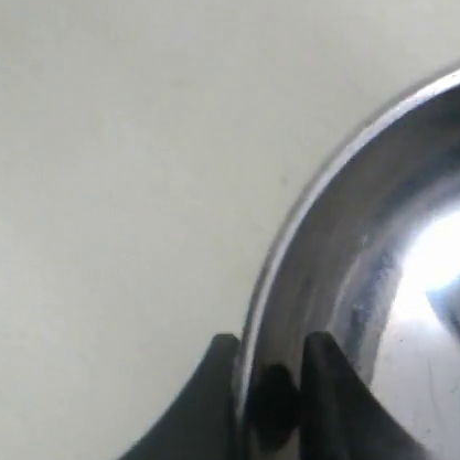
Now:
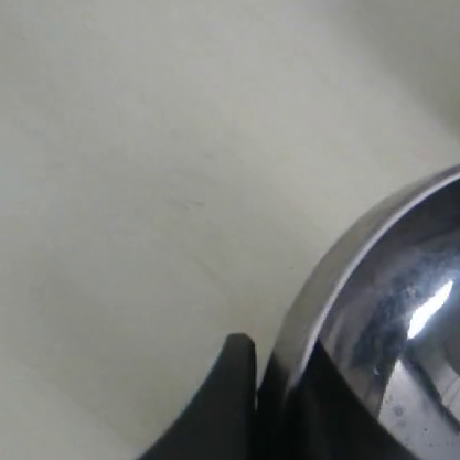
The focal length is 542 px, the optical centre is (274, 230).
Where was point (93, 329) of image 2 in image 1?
out of view
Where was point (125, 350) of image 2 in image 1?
out of view
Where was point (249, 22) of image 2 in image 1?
out of view
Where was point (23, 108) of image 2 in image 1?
[209, 155]
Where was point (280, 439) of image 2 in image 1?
on the gripper
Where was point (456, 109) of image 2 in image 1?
out of view
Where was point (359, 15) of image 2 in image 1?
out of view
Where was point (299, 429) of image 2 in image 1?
on the gripper
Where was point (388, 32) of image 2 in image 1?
out of view
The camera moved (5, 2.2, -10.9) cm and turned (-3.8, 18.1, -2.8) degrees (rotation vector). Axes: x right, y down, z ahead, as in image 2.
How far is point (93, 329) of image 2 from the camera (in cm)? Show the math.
In image 1: out of view, so can't triangulate
Depth ≈ 25.1 cm
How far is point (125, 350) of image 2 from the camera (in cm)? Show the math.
In image 1: out of view, so can't triangulate
Depth ≈ 25.1 cm
